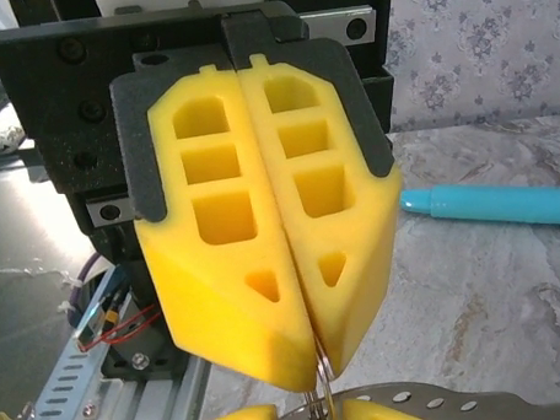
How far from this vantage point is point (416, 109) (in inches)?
26.17

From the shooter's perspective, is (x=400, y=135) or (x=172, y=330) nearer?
(x=172, y=330)

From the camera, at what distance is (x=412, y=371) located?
1.115 feet

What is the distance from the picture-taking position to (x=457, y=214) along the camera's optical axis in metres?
0.457

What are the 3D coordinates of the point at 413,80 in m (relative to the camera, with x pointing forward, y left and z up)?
(0.641, -0.177, 0.172)

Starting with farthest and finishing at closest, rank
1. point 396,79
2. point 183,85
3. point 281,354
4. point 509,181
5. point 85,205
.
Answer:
point 396,79, point 509,181, point 85,205, point 183,85, point 281,354

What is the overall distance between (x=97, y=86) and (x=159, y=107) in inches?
1.21

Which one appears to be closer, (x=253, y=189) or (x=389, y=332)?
(x=253, y=189)

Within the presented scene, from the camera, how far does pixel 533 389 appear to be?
0.310 m

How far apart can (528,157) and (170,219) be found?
0.548m

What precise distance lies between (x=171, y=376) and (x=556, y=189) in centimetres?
37.3

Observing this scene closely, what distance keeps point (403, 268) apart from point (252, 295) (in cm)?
37.2

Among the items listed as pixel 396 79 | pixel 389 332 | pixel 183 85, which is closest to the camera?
pixel 183 85

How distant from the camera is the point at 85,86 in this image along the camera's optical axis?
119 millimetres

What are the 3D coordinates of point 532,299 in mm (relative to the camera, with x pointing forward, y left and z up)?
(372, -204, -72)

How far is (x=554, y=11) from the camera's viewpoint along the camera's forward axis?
578mm

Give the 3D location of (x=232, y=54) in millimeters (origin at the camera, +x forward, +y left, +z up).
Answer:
(107, 10, 33)

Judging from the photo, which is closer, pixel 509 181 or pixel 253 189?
pixel 253 189

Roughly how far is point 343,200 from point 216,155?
26 mm

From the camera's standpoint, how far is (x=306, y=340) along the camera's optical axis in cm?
7.4

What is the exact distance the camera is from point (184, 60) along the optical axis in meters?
0.110

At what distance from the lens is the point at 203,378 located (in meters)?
0.370
